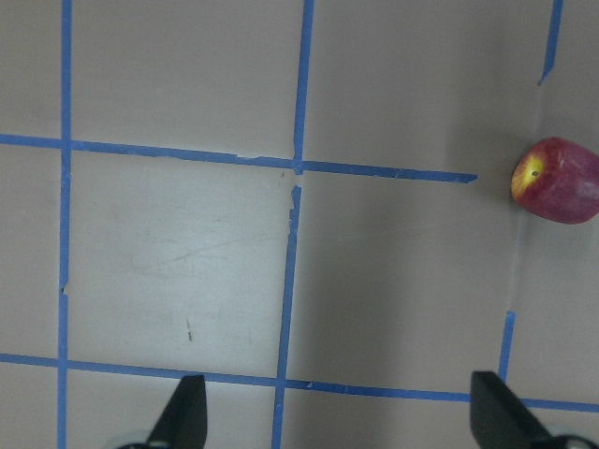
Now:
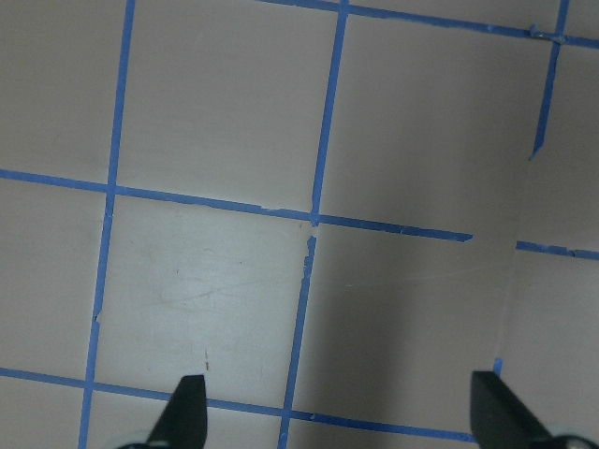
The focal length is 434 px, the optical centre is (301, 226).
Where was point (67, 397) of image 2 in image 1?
[40, 377]
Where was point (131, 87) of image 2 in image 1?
[78, 25]
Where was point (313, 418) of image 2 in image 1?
[310, 386]
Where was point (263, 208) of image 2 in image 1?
[239, 156]
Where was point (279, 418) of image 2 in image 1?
[273, 388]
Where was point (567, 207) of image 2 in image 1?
[584, 136]
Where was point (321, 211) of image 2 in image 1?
[305, 157]
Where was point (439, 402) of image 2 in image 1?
[446, 362]
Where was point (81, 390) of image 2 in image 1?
[55, 370]
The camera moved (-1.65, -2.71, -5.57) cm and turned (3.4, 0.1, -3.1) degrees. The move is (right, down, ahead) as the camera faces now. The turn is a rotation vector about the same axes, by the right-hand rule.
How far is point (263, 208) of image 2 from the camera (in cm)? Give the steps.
In image 1: (239, 156)
Lens distortion: small
Without the rotation = (239, 156) rotated by (-3.4, -0.1, 3.1) degrees = (242, 179)
Shift in y = 179 - 208 = -29 px
Pixels from centre = 179 - 226 = -47 px
Depth = (focal length * move down - pixels from centre * move ahead) / shift = (434 * (-2.71) - (-47) * (-5.57)) / (-29) = (-1176.14 - 261.79) / (-29) = -1437.93 / (-29) = 49.6 cm
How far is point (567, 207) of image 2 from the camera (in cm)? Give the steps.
In image 1: (584, 136)
Lens distortion: small
Without the rotation = (584, 136) rotated by (-3.4, -0.1, 3.1) degrees = (584, 178)
Shift in y = 178 - 207 = -29 px
Pixels from centre = 178 - 226 = -48 px
Depth = (focal length * move down - pixels from centre * move ahead) / shift = (434 * (-2.71) - (-48) * (-5.57)) / (-29) = (-1176.14 - 267.36) / (-29) = -1443.5 / (-29) = 49.8 cm
